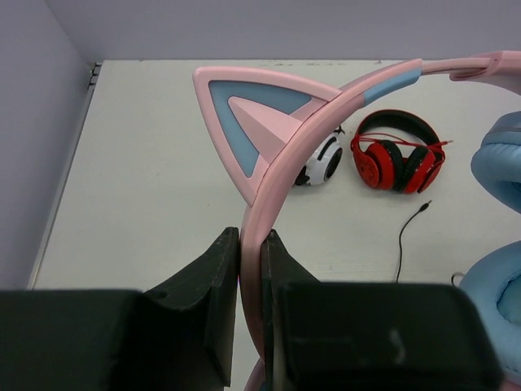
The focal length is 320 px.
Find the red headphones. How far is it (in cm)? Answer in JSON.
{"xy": [383, 167], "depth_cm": 53.2}
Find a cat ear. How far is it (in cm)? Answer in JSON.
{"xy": [254, 109], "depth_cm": 12.5}
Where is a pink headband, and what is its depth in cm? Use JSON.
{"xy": [285, 138], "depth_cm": 12.5}
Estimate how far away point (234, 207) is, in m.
0.58
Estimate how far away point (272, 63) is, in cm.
73.2
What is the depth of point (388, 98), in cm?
68.6
